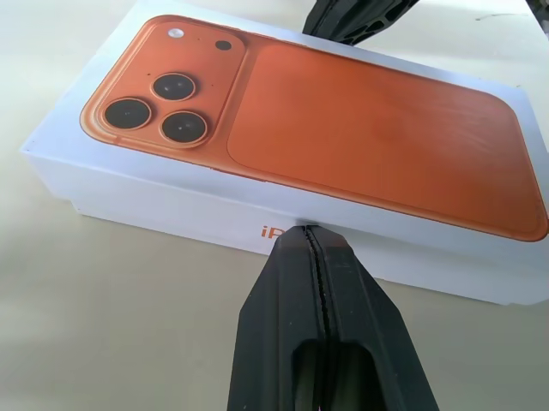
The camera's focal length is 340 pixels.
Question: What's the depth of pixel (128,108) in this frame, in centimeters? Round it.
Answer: 11 cm

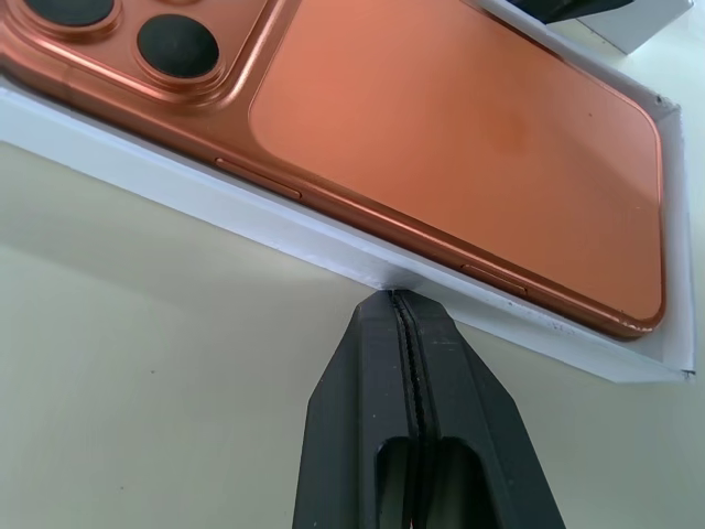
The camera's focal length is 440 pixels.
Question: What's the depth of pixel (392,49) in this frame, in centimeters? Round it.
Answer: 10 cm

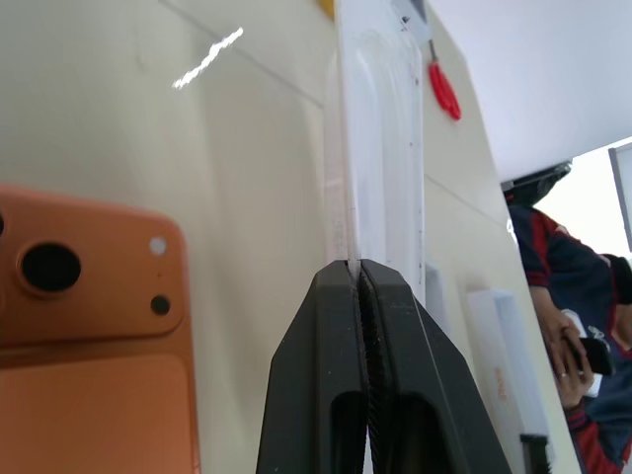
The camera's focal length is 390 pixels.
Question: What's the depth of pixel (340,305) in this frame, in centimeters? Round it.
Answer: 7 cm

